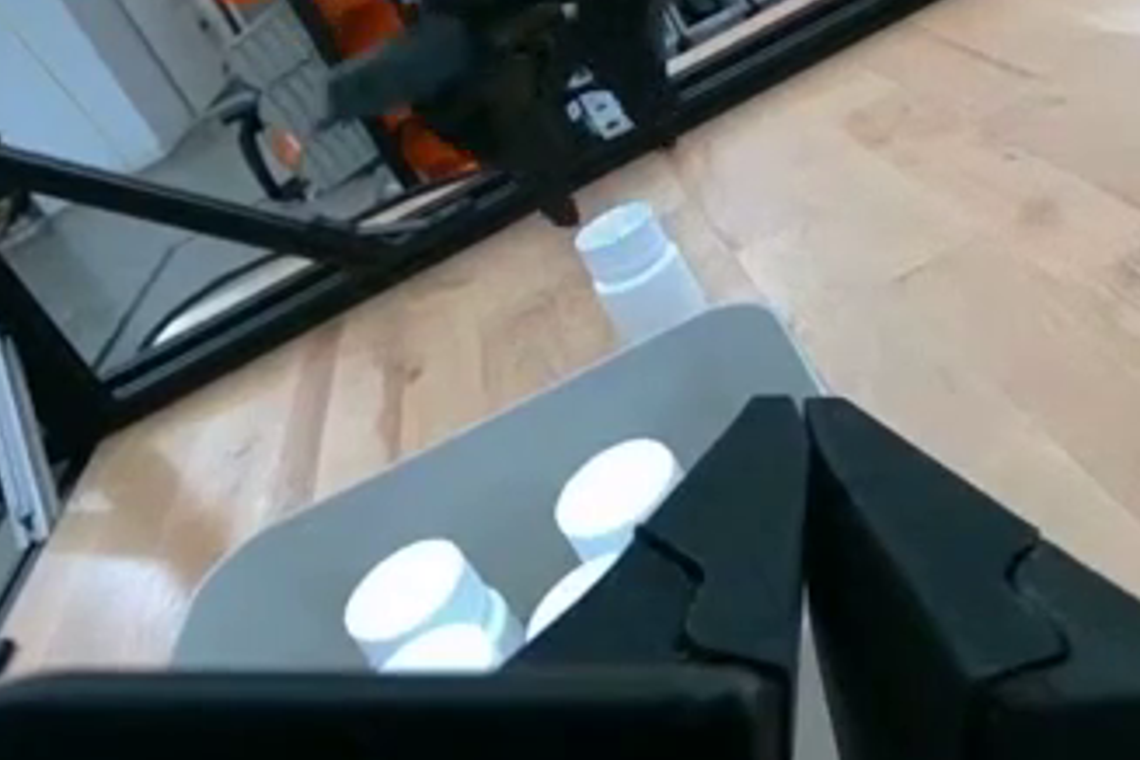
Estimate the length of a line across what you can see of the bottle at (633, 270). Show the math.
True span ≈ 3.6 cm
Edges: (598, 288), (676, 249)
Apparent span = √((676 - 598)² + (288 - 249)²) = 87 px
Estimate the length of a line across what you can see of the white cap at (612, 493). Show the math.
True span ≈ 3.6 cm
Edges: (573, 541), (657, 439)
Apparent span = √((657 - 573)² + (541 - 439)²) = 132 px
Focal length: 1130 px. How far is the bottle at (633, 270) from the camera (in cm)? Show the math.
Distance from the camera = focal length × true span / apparent span = 1130 × 3.6 / 87 = 46.8 cm
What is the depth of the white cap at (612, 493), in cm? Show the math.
Distance from the camera = focal length × true span / apparent span = 1130 × 3.6 / 132 = 30.8 cm
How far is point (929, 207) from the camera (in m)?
0.52
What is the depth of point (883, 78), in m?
0.69
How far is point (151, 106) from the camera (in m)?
5.26
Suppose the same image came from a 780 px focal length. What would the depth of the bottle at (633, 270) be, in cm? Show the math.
Distance from the camera = focal length × true span / apparent span = 780 × 3.6 / 87 = 32.3 cm
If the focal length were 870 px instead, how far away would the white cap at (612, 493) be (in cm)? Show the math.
Distance from the camera = focal length × true span / apparent span = 870 × 3.6 / 132 = 23.7 cm
